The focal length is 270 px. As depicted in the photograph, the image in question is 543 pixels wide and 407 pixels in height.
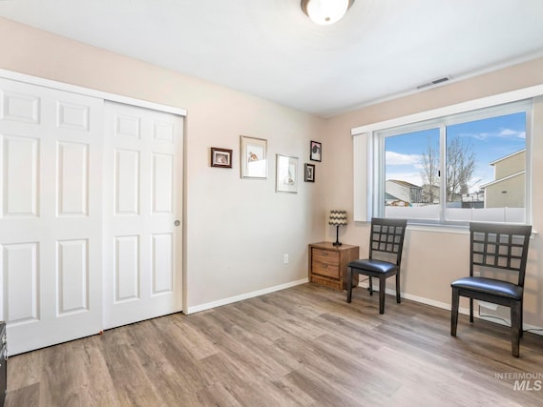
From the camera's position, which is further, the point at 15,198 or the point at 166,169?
the point at 166,169

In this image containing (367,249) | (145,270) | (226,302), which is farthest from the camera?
(367,249)

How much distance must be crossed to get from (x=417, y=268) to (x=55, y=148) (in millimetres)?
3804

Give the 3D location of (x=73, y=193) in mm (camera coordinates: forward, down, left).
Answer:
(2107, -86, 1638)

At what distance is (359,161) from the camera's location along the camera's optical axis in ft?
12.1

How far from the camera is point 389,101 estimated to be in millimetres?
3432

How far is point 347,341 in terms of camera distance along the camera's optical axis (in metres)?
2.24

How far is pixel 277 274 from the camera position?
140 inches

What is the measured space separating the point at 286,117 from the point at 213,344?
113 inches

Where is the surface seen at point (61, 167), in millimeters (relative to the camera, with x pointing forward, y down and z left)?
(2057, -292, 1695)

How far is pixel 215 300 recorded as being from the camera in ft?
9.63

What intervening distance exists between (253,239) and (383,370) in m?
1.87

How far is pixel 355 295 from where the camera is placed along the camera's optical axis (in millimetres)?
3385

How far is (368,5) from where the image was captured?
179 centimetres

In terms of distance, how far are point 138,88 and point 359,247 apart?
3259 mm

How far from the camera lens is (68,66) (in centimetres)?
207

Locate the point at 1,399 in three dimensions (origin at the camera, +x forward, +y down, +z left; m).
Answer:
(1.33, 1.04, 1.42)

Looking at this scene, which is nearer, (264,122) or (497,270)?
(497,270)

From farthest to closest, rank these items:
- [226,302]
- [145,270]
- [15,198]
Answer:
[226,302] → [145,270] → [15,198]

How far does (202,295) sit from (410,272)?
96.1 inches

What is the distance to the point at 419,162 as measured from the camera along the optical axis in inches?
131

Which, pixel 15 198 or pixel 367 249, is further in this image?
pixel 367 249

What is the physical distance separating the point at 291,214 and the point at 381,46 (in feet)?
7.15
